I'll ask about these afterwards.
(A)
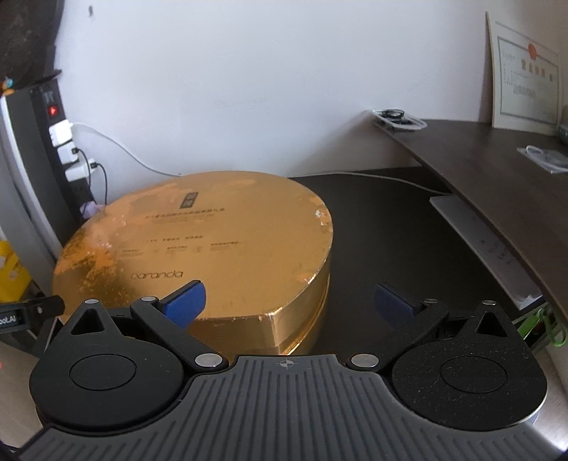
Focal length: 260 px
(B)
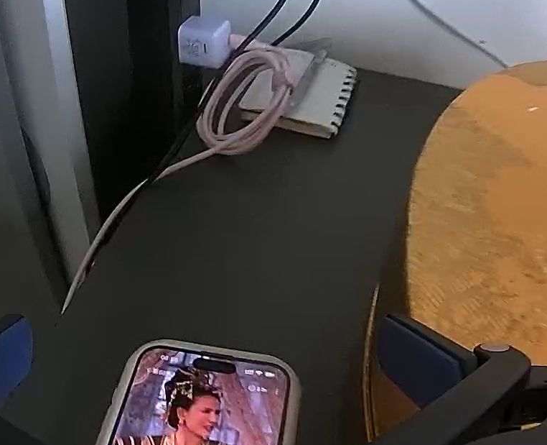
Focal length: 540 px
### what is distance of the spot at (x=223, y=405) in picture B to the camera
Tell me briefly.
It's 9.0 inches away.

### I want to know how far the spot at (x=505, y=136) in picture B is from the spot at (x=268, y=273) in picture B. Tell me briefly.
Roughly 5.8 inches in a straight line.

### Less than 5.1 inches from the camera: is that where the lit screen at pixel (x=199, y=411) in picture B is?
no

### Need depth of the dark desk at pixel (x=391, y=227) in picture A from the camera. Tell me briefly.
Close to 17.6 inches.

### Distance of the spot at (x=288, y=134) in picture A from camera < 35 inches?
yes

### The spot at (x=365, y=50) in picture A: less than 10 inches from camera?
no

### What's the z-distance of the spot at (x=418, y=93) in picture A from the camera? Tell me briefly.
18.2 inches or so.

